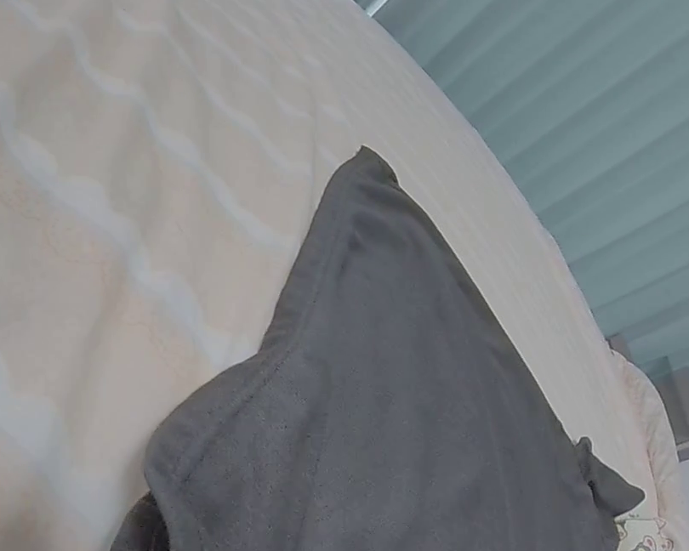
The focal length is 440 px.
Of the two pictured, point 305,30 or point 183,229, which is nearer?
point 183,229

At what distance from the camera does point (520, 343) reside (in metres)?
0.507

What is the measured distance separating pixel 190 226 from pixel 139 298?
52 millimetres

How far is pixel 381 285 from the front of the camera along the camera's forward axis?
274mm

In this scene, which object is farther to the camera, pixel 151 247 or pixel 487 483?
pixel 487 483

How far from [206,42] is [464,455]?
32.9cm

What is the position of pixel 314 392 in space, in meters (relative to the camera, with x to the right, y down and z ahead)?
(-0.010, 0.044, 0.170)

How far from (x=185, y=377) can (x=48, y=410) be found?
52 mm

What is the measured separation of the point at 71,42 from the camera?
0.686ft

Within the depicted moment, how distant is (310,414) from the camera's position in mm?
163

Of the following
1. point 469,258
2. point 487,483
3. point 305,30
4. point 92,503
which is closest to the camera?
point 92,503

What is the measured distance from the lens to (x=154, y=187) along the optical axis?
187 mm

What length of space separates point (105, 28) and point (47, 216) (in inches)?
6.72

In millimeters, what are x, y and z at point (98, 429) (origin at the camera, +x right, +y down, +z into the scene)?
(-69, 43, 108)

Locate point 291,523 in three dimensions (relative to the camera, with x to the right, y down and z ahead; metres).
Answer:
(-0.013, 0.079, 0.131)

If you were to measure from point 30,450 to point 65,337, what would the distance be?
3.9 cm

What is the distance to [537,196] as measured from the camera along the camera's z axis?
1.637 meters

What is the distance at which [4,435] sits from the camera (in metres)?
0.085

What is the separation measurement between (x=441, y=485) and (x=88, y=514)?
0.577ft

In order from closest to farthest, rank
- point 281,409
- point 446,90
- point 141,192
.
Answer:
point 281,409
point 141,192
point 446,90

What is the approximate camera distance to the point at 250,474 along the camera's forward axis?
0.124m

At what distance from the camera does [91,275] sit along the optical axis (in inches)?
5.36

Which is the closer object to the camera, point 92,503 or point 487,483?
point 92,503
